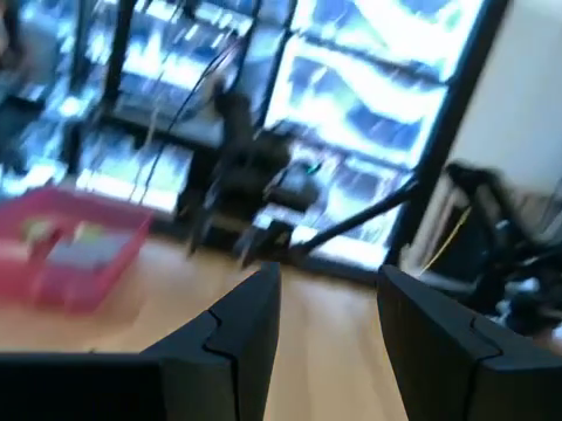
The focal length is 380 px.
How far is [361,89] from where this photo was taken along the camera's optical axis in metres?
2.451

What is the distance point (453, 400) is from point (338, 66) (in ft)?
8.439

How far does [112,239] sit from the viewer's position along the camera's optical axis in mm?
607

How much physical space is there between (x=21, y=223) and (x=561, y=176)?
3.115m

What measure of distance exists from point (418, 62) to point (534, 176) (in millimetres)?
1181

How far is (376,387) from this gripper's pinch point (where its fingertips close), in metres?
0.466

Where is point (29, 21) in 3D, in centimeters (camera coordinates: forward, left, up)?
(257.8, 168.0, 126.5)

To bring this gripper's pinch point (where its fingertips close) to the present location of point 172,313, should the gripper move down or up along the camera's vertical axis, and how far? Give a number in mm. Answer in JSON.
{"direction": "down", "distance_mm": 126}

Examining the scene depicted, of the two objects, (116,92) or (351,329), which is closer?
(351,329)

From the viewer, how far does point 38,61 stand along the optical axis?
92.28 inches

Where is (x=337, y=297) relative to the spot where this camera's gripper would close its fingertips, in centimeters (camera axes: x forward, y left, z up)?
(61.9, -9.7, -14.9)

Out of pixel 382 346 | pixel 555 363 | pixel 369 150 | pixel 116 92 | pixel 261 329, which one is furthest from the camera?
pixel 369 150

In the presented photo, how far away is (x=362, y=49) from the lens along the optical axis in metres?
2.381

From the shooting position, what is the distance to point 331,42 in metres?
2.392

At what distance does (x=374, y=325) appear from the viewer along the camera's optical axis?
0.666 meters

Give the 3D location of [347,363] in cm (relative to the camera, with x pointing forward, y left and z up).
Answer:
(54.0, -9.6, -22.1)

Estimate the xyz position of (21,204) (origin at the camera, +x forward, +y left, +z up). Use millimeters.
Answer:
(598, 404, 10)

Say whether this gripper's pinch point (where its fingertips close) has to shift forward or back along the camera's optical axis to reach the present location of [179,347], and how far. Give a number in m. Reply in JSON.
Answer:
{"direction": "back", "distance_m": 0.049}

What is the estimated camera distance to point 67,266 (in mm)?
489

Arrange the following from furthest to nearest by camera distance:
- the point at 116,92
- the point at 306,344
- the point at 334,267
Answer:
the point at 116,92, the point at 334,267, the point at 306,344

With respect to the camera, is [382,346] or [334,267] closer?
[382,346]

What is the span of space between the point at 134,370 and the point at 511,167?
307.1 cm

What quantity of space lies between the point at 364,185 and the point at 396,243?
1715 millimetres

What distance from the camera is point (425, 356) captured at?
7.3 centimetres

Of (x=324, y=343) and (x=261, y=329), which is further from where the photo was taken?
(x=324, y=343)

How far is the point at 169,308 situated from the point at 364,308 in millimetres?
369

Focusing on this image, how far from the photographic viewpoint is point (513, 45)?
2.409 meters
